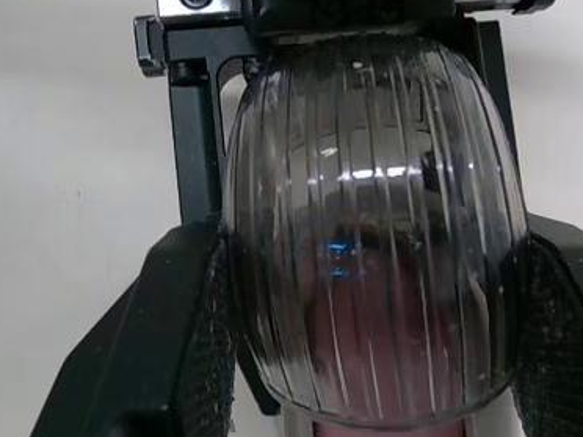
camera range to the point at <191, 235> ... 8.8 cm
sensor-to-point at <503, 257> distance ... 8.1 cm
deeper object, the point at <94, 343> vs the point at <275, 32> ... the point at <275, 32>
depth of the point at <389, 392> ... 8.3 cm
